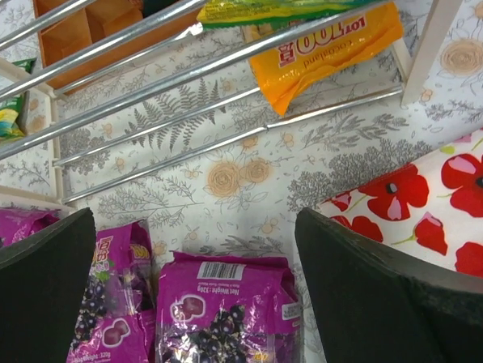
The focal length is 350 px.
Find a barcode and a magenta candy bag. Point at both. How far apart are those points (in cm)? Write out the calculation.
Barcode: at (213, 270), depth ≈ 34.7 cm
Magenta candy bag: at (230, 312), depth ≈ 31.9 cm
Difference in the image plane ≈ 3.4 cm
Depth difference = 34.7 − 31.9 = 2.8 cm
Straight-line distance = √(difference in the image plane² + depth difference²) = √(3.4² + 2.8²) = 4.4 cm
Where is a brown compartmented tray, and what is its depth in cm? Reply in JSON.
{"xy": [111, 14], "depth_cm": 53.4}
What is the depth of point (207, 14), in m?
0.226
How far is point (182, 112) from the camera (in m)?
0.465
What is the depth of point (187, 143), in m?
0.453
